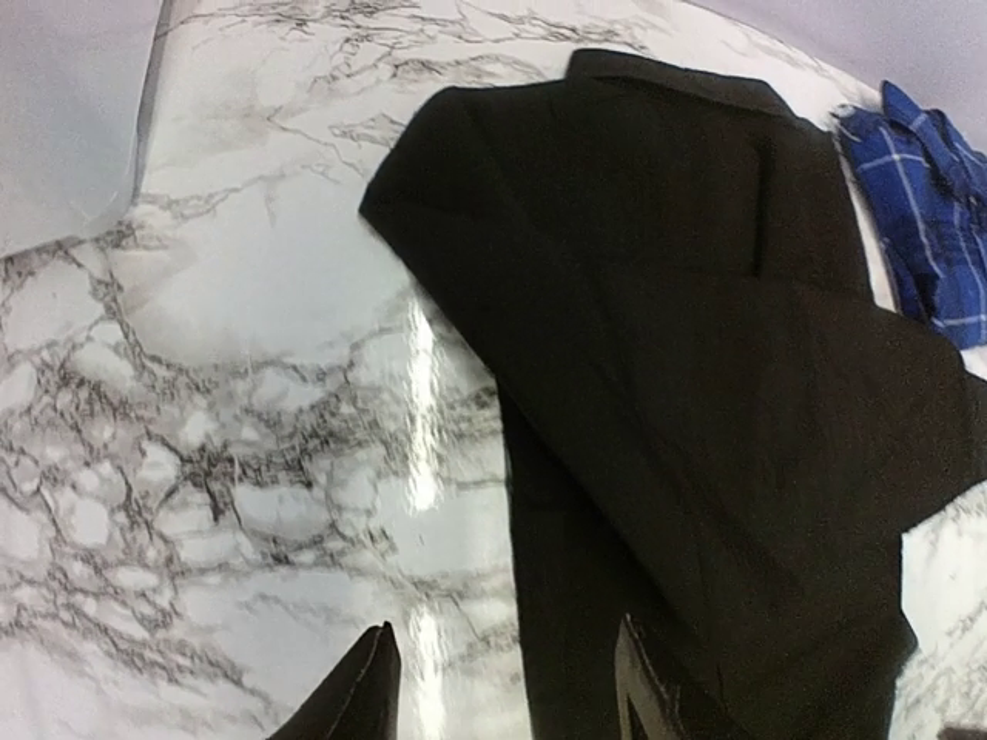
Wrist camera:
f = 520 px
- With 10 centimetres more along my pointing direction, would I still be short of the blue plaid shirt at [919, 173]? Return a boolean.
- true
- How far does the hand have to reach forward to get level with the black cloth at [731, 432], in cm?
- 14.1 centimetres
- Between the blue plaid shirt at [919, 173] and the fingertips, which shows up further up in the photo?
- the blue plaid shirt at [919, 173]
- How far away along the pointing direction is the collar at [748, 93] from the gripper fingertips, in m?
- 0.263 metres
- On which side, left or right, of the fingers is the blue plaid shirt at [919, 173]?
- right
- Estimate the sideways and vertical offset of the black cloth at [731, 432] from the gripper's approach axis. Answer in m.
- right: 0.109 metres, down: 0.033 metres
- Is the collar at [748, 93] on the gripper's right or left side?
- right
